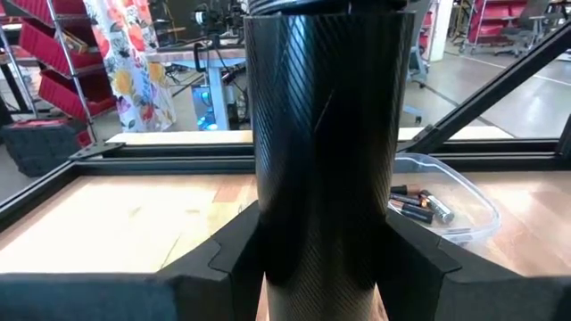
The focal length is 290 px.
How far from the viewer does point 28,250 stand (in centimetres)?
28.7

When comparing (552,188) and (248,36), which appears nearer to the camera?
(248,36)

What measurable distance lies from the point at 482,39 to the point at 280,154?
4777mm

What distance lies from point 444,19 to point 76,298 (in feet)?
14.131

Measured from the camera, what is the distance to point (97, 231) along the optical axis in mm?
308

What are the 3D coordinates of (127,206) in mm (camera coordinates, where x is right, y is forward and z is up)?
(-192, 344, -52)

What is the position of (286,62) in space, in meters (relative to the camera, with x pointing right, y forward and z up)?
(0.000, 0.063, 0.022)

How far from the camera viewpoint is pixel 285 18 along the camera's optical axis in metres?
0.060

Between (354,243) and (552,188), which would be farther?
(552,188)

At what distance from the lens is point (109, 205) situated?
346 mm

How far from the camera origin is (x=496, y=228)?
0.786 ft

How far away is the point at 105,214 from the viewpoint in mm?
331

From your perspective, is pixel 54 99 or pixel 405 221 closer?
pixel 405 221

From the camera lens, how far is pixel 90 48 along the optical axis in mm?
2008

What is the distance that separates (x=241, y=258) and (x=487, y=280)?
0.049m

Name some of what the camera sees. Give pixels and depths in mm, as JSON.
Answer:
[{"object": "upright black flashlight", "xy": [323, 152], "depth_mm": 68}]

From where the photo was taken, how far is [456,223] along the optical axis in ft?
0.952

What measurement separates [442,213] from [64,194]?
45.1 cm
